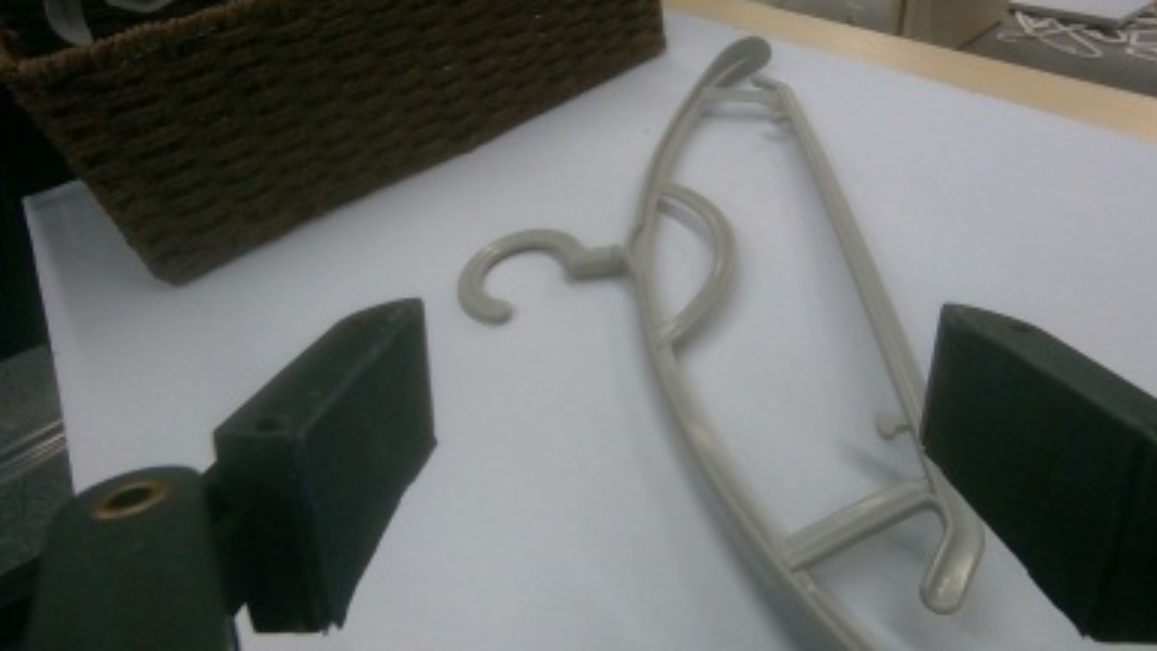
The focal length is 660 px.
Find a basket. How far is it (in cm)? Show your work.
Position in the image: (357, 70)
Endpoints: (49, 141), (637, 64)
Span in pixels = sqrt((637 - 49)**2 + (141 - 64)**2) = 593 px
Actual span ~ 34.6 cm
Depth = focal length * actual span / span in pixels = 660 * 34.6 / 593 = 38.5 cm
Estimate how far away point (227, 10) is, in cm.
31.3
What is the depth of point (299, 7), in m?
0.331
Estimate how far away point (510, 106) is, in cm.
43.2
